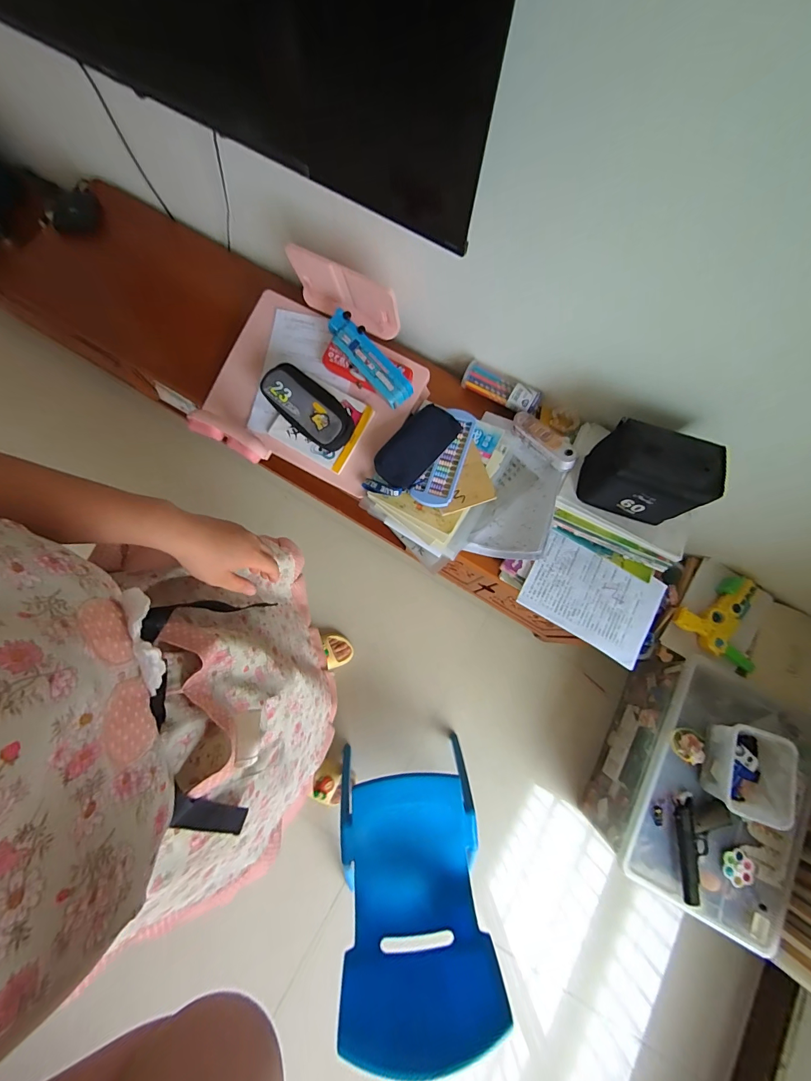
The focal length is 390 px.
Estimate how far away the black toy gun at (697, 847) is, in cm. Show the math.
Edges: (721, 802), (683, 901)
Actual span ≈ 24.3 cm
Span in pixels = √((721 - 683)² + (901 - 802)²) = 106 px
Distance = focal length · actual span / span in pixels = 390 · 24.3 / 106 = 89.4 cm
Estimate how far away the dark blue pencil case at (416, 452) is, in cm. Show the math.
Edges: (447, 411), (377, 487)
Actual span ≈ 23.1 cm
Span in pixels = √((447 - 377)² + (487 - 411)²) = 103 px
Distance = focal length · actual span / span in pixels = 390 · 23.1 / 103 = 87.5 cm
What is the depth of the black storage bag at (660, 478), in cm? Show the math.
Edges: (585, 455), (722, 497)
Actual span ≈ 28.2 cm
Span in pixels = √((722 - 585)² + (497 - 455)²) = 143 px
Distance = focal length · actual span / span in pixels = 390 · 28.2 / 143 = 76.9 cm
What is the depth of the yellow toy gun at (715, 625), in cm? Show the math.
Edges: (739, 574), (739, 675)
Actual span ≈ 27.2 cm
Span in pixels = 675 - 574 = 101 px
Distance = focal length · actual span / span in pixels = 390 · 27.2 / 101 = 105.0 cm
